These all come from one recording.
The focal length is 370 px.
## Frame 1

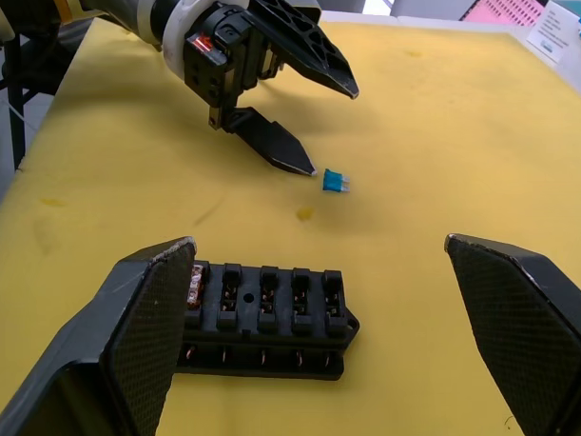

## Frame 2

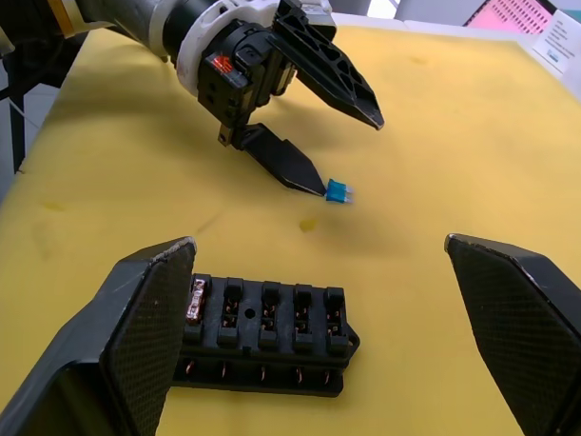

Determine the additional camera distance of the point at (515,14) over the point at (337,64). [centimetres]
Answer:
56.4 cm
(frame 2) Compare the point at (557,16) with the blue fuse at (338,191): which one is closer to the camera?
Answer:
the blue fuse at (338,191)
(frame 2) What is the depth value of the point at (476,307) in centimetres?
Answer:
9.0 cm
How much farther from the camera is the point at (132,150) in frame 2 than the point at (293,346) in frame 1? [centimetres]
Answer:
9.8 cm
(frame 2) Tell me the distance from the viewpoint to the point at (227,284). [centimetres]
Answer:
16.6 cm
